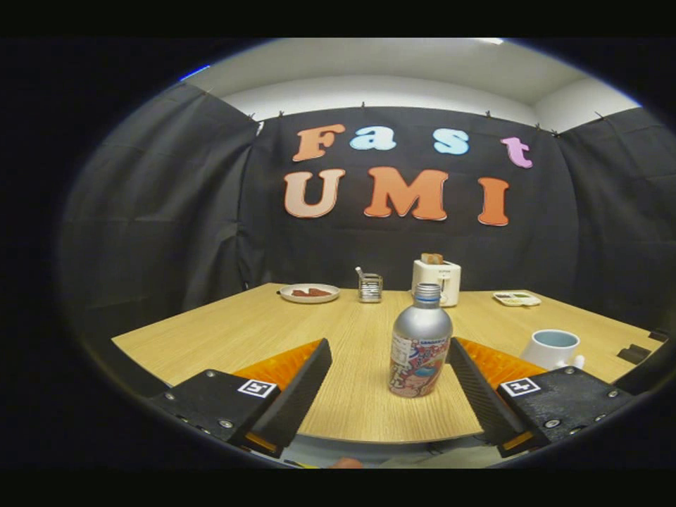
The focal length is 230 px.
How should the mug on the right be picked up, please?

Gently, by its handle, keeping it upright.

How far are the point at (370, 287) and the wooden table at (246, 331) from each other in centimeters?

Roughly 38.4 centimeters.

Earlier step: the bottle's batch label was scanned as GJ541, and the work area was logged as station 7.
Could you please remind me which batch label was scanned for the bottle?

GJ541

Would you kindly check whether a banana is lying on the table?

No, there isn't one.

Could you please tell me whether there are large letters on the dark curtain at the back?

Yes, there are.

